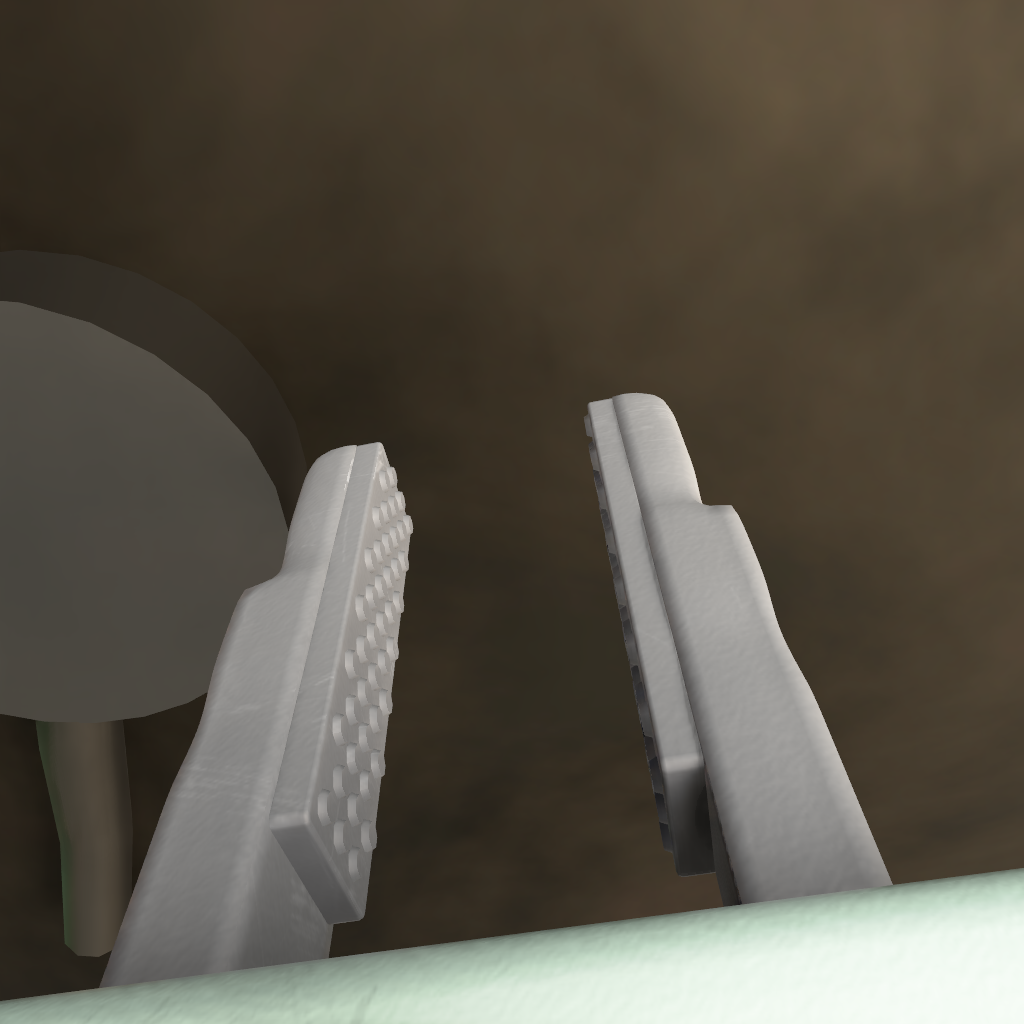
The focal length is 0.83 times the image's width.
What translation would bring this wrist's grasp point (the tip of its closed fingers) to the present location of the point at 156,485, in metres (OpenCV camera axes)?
(-0.050, 0.012, -0.008)

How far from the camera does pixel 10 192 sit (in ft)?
0.407

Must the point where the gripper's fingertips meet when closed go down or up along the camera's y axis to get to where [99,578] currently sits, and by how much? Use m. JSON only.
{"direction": "down", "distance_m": 0.026}

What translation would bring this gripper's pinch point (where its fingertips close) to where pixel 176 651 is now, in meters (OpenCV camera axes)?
(-0.053, 0.039, 0.009)

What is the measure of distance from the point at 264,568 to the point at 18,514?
36 millimetres

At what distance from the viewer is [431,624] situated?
0.175 metres

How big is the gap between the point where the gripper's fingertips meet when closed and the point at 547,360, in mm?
15

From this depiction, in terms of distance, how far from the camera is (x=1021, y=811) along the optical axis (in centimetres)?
21.6

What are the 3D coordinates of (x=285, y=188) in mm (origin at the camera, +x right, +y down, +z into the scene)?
(-33, -47, 125)

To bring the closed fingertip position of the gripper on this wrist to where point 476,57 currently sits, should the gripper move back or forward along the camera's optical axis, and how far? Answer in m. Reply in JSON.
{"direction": "back", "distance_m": 0.018}

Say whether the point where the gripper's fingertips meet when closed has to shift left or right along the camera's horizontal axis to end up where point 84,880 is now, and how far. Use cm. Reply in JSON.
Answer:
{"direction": "left", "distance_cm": 9.7}

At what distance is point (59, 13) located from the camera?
111 mm

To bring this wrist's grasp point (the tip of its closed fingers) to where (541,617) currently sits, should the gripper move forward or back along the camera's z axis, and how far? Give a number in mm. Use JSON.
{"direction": "forward", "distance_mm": 40}

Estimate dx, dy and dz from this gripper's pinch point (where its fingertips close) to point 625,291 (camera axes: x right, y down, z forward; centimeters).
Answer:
(2.1, -1.9, 0.1)

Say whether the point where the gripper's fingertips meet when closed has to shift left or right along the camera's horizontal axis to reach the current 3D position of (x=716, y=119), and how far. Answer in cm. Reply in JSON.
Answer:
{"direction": "right", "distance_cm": 3.2}

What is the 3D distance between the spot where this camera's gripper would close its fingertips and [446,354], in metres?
0.014

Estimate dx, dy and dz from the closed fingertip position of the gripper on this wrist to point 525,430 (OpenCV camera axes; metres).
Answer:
(0.005, 0.001, 0.015)

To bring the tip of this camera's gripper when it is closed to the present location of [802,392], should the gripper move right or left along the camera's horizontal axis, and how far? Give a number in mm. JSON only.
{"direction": "right", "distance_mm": 52}

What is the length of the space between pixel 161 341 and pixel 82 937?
16.8 centimetres

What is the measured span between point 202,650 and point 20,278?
0.206ft
